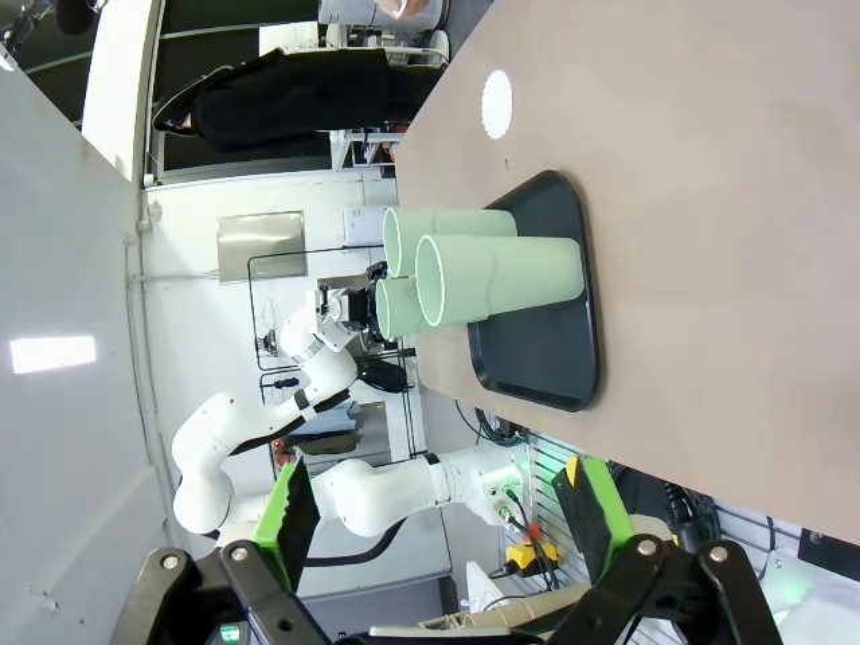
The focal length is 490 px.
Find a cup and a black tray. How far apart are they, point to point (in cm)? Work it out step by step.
Cup: pixel (473, 278), depth ~ 42.9 cm
Black tray: pixel (532, 355), depth ~ 61.1 cm
Offset across the image ~ 11.8 cm
Depth offset = 61.1 - 42.9 = 18.2 cm
Straight-line distance = sqrt(offset across the image**2 + depth offset**2) = sqrt(11.8**2 + 18.2**2) = 21.7 cm
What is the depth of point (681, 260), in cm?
35.0
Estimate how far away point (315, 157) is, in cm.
437.5
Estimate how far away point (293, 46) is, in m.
2.671
